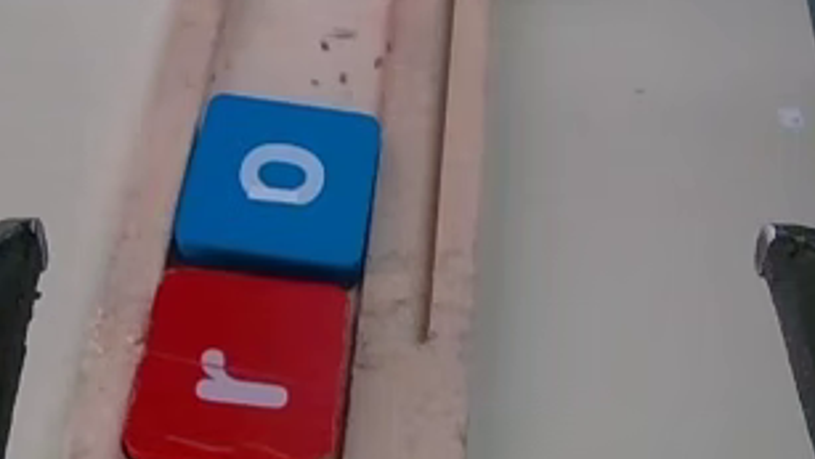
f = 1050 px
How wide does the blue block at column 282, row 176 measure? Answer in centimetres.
3.1
